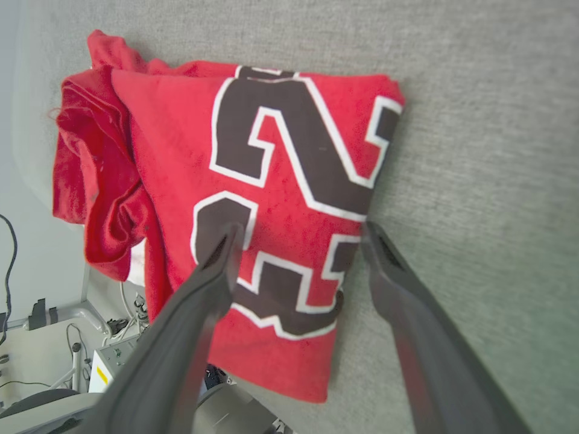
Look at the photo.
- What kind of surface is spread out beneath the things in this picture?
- It is a plain grey surface that looks like fabric.
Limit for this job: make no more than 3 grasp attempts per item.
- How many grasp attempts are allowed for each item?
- 3 attempts
- the surface at (559, 72) or the garment at (185, 138) nearer to camera
- the surface at (559, 72)
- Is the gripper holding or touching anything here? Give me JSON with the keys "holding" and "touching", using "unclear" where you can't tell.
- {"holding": "nothing", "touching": "unclear"}
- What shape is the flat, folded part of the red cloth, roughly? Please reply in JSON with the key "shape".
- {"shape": "roughly rectangular"}
